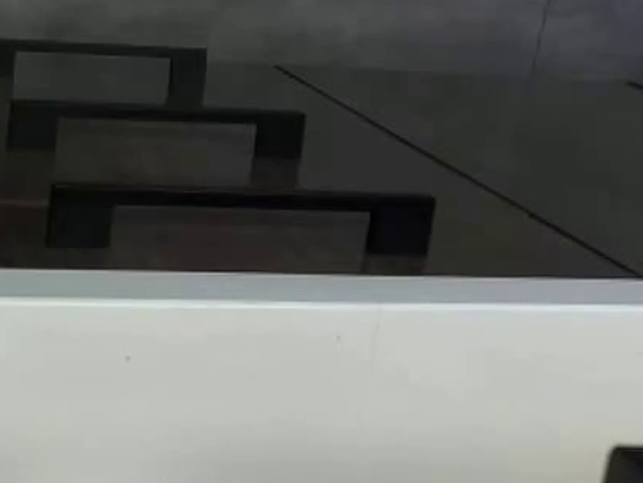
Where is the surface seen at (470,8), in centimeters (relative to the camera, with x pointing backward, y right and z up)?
(-148.5, 16.6, 27.2)

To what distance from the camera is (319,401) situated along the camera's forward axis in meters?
0.56

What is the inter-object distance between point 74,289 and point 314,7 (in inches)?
37.57

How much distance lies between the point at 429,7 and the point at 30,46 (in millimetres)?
541

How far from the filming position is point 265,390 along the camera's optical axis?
0.55m

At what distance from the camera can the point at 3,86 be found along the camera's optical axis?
3.417 ft

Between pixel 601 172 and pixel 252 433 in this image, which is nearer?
pixel 252 433

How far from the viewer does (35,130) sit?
2.699 ft

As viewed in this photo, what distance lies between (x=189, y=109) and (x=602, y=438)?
15.91 inches

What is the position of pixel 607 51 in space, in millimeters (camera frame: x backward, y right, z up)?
(-1560, 335, 226)

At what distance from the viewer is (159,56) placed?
115.5cm

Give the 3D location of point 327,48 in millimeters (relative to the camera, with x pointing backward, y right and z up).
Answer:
(-1442, 0, 228)

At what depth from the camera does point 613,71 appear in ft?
5.15

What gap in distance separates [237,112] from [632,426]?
0.39m

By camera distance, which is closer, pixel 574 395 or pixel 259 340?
pixel 259 340

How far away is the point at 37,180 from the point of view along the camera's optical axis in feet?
2.44

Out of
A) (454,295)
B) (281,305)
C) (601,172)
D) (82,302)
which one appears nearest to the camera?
(82,302)

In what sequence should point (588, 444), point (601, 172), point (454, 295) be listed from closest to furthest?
1. point (454, 295)
2. point (588, 444)
3. point (601, 172)

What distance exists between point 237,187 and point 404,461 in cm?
19.4

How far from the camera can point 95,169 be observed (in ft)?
2.45

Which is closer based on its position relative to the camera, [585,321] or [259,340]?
[259,340]

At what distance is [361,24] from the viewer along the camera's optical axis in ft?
4.75

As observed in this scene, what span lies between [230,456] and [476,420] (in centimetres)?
12.5
